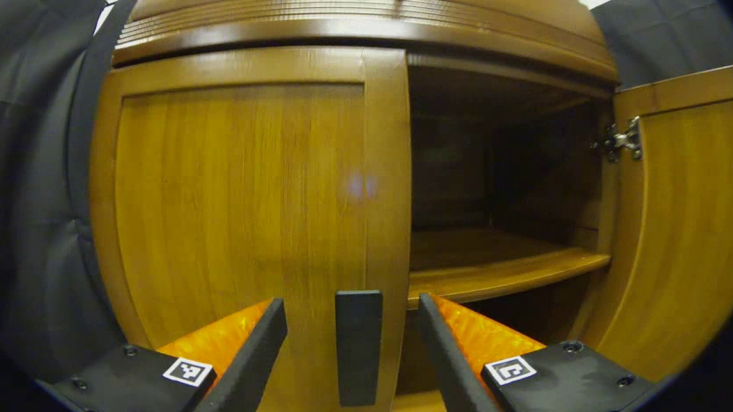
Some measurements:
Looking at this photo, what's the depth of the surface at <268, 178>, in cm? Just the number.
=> 18.7
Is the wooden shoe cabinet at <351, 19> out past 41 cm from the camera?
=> no
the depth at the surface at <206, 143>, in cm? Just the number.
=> 17.7
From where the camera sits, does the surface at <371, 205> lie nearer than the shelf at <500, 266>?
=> yes
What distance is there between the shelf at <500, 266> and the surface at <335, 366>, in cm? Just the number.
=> 20.7
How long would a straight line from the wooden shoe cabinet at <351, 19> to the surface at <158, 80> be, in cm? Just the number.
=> 16.9
